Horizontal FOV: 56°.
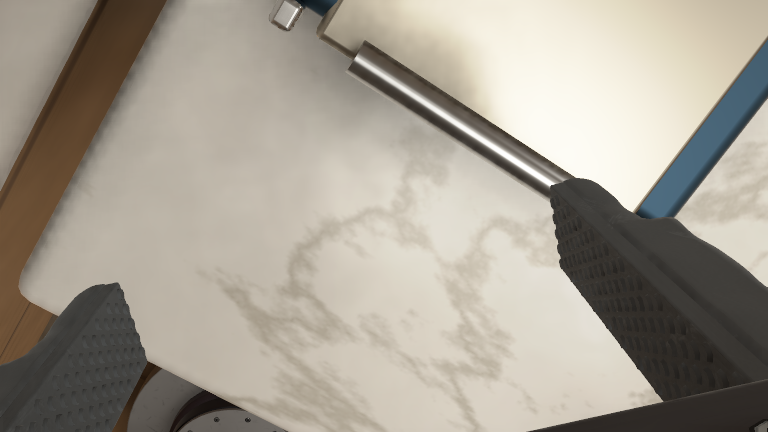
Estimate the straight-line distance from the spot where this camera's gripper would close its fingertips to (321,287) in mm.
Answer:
132

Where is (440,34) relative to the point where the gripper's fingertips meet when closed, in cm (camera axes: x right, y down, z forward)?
(2.9, -7.4, 4.7)

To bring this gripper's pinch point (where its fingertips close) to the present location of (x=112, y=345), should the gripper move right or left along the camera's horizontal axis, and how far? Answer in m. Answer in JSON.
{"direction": "left", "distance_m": 0.054}

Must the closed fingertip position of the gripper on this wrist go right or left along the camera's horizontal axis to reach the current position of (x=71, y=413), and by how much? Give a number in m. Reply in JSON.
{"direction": "left", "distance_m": 0.052}

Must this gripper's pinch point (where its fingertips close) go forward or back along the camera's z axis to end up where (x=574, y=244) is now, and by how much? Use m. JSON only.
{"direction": "back", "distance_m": 0.020}

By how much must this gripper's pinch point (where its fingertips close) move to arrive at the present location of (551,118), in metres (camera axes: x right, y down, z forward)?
(0.067, -0.048, 0.058)

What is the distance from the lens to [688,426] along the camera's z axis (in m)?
0.069

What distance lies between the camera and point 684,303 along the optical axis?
11.2cm

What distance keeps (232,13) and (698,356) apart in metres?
0.224

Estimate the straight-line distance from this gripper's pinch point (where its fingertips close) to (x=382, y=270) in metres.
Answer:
0.129

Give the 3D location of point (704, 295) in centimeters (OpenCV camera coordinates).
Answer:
(5.0, 1.2, 11.2)

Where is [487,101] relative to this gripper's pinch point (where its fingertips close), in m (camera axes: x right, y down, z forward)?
(0.045, -0.054, 0.055)

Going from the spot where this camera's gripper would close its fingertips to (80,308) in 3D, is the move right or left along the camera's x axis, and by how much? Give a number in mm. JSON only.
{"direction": "left", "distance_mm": 60}

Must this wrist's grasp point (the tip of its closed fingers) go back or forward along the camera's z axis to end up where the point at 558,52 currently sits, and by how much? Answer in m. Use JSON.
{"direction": "forward", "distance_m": 0.051}

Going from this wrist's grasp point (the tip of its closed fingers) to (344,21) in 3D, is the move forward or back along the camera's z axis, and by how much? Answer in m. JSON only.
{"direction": "forward", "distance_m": 0.044}

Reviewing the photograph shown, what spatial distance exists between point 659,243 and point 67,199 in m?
0.247

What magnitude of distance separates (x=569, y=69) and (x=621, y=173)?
1.65 inches

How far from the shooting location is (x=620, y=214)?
0.492ft

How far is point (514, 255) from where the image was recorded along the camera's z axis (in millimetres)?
315

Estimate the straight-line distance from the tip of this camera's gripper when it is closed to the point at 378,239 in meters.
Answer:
0.125
